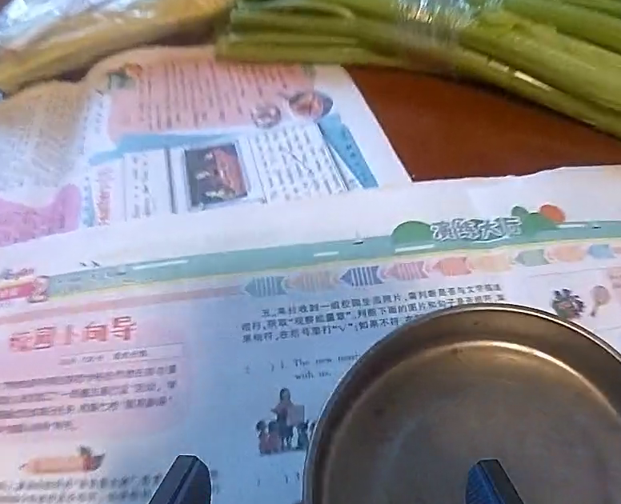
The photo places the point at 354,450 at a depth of 15.9 centimetres.
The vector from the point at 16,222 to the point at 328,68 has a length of 21.5 centimetres.
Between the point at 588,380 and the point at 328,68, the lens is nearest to the point at 588,380.
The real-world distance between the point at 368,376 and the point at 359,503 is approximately 4.5 centimetres.
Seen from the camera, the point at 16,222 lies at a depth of 23.5 centimetres.
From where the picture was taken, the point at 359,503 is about 14.9 centimetres away.
